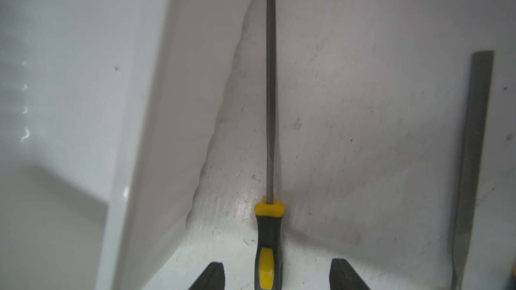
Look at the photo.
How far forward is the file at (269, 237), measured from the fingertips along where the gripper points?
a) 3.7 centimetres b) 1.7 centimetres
b) 1.7 centimetres
